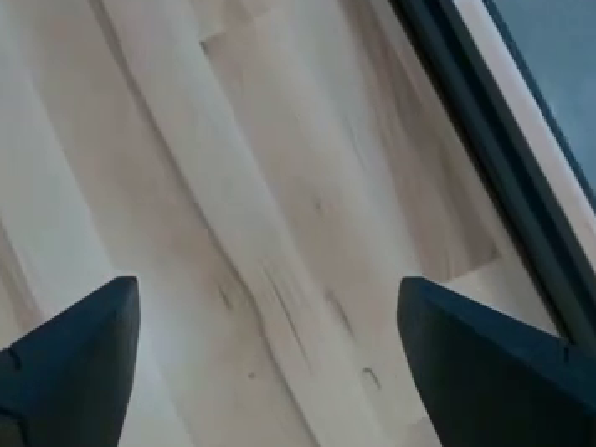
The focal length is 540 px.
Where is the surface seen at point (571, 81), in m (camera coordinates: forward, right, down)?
(1.082, 0.511, -0.269)

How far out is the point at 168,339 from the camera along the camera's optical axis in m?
0.269

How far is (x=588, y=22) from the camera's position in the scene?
3.572 feet

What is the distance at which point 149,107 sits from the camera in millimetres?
273

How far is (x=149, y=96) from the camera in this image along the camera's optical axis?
0.896 ft

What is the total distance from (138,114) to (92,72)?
1.30 inches

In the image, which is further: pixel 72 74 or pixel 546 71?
pixel 546 71

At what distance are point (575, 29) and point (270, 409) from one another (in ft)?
3.542

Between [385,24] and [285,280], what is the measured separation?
141 millimetres

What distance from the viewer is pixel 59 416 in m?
0.064

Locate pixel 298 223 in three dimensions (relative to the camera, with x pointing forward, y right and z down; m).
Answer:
(0.277, 0.000, 0.000)

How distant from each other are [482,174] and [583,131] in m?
0.919

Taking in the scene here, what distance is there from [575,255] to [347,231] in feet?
0.356

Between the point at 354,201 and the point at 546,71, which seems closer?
the point at 354,201

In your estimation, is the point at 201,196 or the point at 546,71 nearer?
the point at 201,196

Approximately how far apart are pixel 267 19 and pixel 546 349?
241mm

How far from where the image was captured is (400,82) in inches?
11.16

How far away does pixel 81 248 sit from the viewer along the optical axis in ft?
0.877

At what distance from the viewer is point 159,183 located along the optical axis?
27.2cm

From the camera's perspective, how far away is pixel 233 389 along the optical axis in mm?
271

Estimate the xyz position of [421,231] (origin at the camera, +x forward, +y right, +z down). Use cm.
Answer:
(28.1, 6.0, 0.4)
